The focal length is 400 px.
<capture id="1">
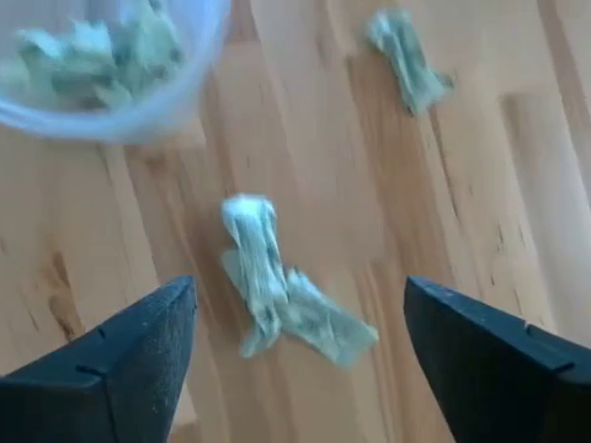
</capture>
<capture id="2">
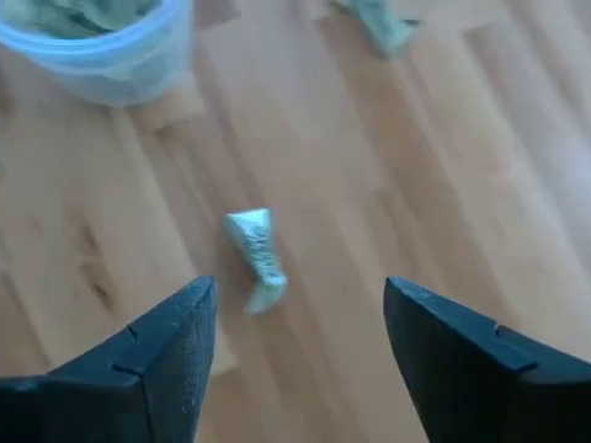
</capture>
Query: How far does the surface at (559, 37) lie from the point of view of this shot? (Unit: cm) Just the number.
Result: 29.0
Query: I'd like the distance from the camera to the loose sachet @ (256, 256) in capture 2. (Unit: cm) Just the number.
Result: 22.6
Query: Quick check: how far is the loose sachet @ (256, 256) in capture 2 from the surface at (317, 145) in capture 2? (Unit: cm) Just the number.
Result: 7.8
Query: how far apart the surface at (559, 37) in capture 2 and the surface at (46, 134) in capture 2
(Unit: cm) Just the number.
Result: 34.4
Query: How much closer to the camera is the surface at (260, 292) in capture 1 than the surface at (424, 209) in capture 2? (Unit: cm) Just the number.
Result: 4.8
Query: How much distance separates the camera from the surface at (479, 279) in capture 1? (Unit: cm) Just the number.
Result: 24.7
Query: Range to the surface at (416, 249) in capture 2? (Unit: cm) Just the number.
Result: 24.9
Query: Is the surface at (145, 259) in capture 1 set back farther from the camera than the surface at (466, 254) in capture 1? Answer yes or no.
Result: no
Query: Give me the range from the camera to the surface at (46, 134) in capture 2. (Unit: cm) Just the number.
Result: 21.9
